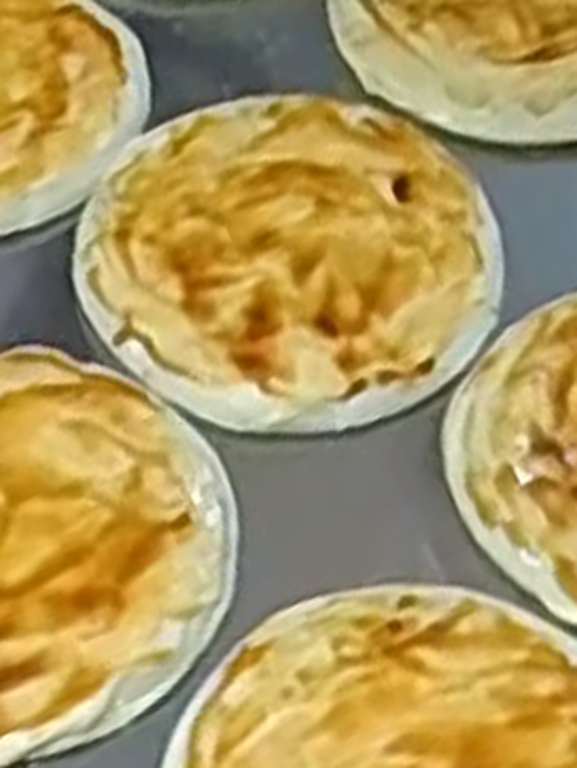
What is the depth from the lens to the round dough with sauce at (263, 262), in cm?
84.2
